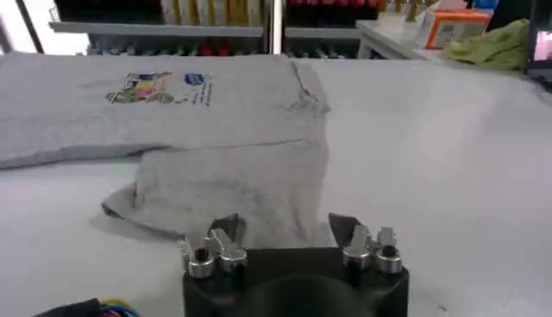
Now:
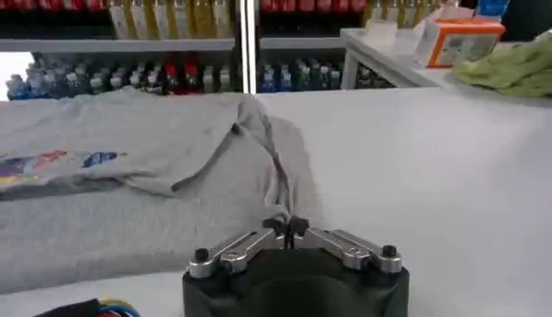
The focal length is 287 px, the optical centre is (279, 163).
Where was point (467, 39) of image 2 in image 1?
[458, 25]
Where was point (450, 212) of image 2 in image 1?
[412, 119]
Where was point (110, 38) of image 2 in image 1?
[158, 23]
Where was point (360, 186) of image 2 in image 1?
[355, 105]
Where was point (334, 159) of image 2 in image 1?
[340, 93]
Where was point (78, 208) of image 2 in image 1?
[183, 105]
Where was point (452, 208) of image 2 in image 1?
[413, 117]
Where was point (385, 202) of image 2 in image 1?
[370, 113]
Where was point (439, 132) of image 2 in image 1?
[419, 84]
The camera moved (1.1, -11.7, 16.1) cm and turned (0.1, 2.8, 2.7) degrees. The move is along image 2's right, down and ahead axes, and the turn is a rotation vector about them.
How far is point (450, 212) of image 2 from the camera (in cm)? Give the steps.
Same point in image 1: (412, 119)
Lens distortion: small
With the camera's turn undone = (412, 119) rotated by (-0.1, -2.8, -2.7) degrees = (393, 115)
Disparity in y = 115 - 212 = -97 px
Pixels from centre = 115 - 163 = -48 px
Depth = (focal length * move down - pixels from centre * move ahead) / disparity = (287 * (-11.7) - (-48) * 16.1) / (-97) = (-3357.9 - (-772.8)) / (-97) = -2585.1 / (-97) = 26.7 cm
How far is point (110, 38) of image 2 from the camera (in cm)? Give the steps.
Same point in image 1: (158, 23)
Lens distortion: small
With the camera's turn undone = (158, 23) rotated by (-0.1, -2.8, -2.7) degrees = (135, 27)
Disparity in x = 135 - 110 = 25 px
Pixels from centre = 135 - 279 = -144 px
Depth = (focal length * move right - pixels from centre * move ahead) / disparity = (287 * 1.1 - (-144) * 16.1) / 25 = (315.7 - (-2318.4)) / 25 = 2634.1 / 25 = 105.4 cm
